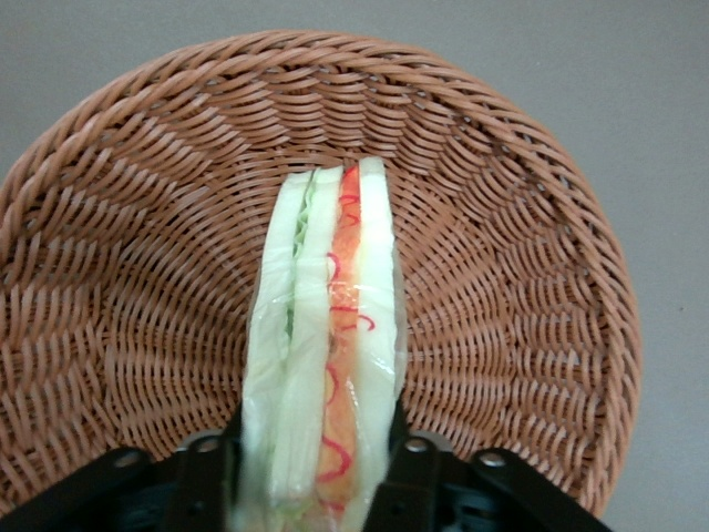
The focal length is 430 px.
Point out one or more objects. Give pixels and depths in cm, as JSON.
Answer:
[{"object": "basket", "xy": [122, 278], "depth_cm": 21.5}, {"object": "sandwich", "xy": [327, 321], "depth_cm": 14.2}]

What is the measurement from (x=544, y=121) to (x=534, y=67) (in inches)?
1.17

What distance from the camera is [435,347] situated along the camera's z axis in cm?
22.9

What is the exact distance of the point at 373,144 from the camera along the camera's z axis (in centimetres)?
21.0

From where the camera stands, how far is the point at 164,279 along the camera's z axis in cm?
21.5

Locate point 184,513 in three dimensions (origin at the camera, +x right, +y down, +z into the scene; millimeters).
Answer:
(-34, 48, 84)

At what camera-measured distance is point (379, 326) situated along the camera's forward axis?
0.144 metres

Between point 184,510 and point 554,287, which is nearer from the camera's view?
point 184,510

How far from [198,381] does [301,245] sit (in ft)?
0.353

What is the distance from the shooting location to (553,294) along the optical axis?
0.682 feet

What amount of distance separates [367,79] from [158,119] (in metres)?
0.087

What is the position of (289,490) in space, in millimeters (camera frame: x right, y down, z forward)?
(-19, 60, 117)

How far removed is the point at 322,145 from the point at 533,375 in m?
0.161

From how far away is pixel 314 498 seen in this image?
4.64 inches

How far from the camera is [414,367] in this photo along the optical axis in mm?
229

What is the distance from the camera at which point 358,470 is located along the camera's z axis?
0.122 metres

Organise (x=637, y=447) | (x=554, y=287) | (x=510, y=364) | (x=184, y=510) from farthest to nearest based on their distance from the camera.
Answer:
(x=637, y=447), (x=510, y=364), (x=554, y=287), (x=184, y=510)
